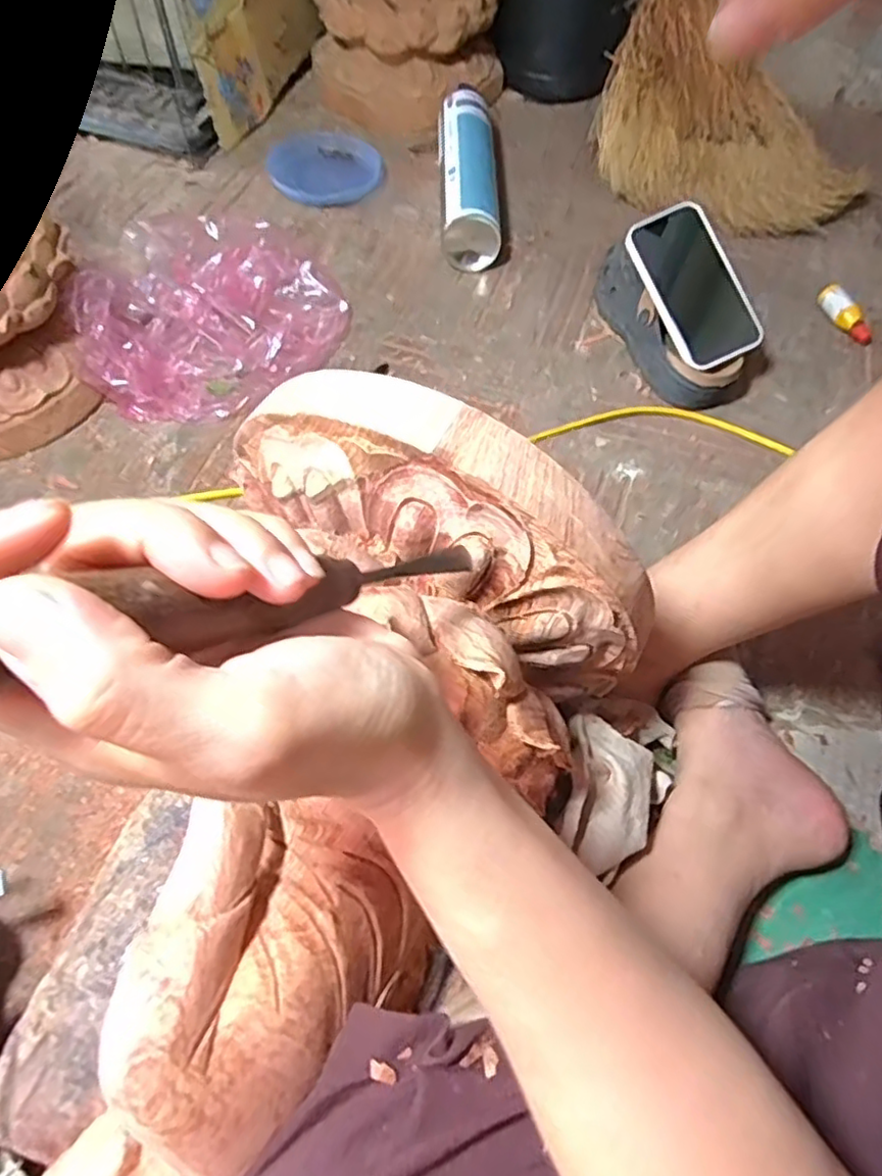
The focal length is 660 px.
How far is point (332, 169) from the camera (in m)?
0.783
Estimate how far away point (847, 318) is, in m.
0.684
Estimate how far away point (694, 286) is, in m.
0.596
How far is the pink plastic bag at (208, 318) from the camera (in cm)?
63.6
